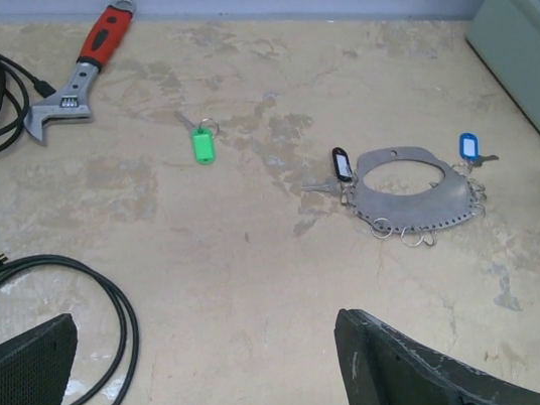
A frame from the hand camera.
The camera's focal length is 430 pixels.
Which way should the camera pan to bring the red-handled wrench at [84, 76] to the centre of the view, right or left?
[A] right
[B] left
Answer: [B] left
Suppose the camera faces due south. Is the dark key at [342, 164] on the west or east side of the red-handled wrench at [84, 76]?
[A] east
[B] west
Answer: [B] west
Sweeping a sheet leftward across the whole view, which ends up covered last: the dark key at [342, 164] or the green key at [205, 148]?
[A] the dark key
[B] the green key
Answer: [B] the green key
